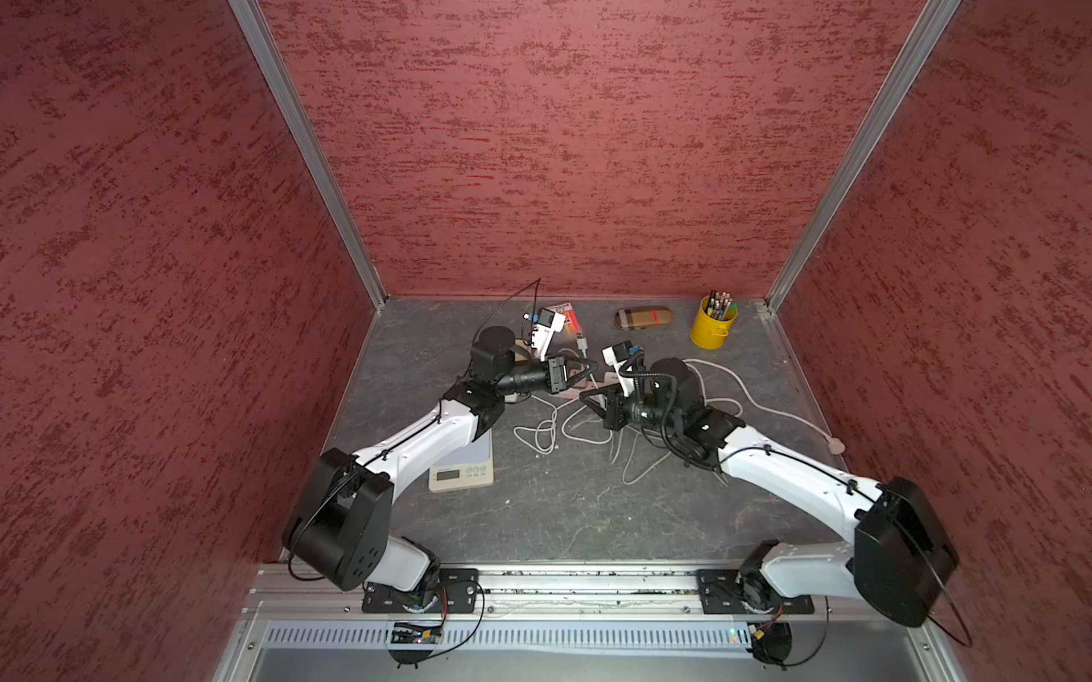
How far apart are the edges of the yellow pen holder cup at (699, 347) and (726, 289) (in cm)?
19.3
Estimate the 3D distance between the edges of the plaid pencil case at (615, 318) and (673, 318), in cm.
16.7
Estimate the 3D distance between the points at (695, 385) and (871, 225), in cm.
62.8
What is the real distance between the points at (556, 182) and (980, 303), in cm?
81.3
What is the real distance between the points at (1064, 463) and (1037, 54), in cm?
57.2
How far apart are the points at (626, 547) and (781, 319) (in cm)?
84.3
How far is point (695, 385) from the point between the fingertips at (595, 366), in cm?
19.6
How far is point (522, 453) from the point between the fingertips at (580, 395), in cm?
24.4
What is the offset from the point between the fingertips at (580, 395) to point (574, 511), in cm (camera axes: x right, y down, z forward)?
-0.9, 25.0, 7.1
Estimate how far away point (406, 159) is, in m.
0.932
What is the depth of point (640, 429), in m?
0.722
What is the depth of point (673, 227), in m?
1.061
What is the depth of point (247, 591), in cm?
75.4
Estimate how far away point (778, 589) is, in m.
0.626
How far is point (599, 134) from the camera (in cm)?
88.2
